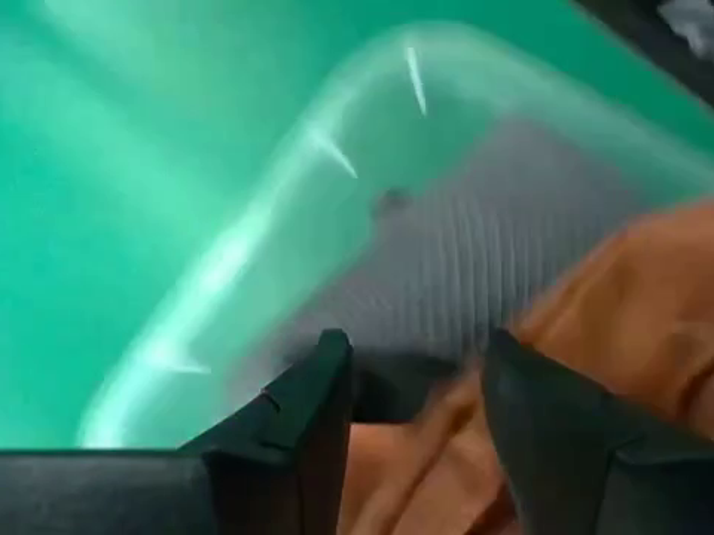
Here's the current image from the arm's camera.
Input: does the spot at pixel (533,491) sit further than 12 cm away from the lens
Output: Nope
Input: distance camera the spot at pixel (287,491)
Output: Roughly 5.5 cm.
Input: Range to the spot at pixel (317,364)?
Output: 8.5 cm or so.
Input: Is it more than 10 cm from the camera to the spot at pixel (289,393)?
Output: Nope
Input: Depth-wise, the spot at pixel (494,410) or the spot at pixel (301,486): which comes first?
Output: The closer one is the spot at pixel (301,486).
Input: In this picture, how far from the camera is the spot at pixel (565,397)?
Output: I'd say 7.0 cm.
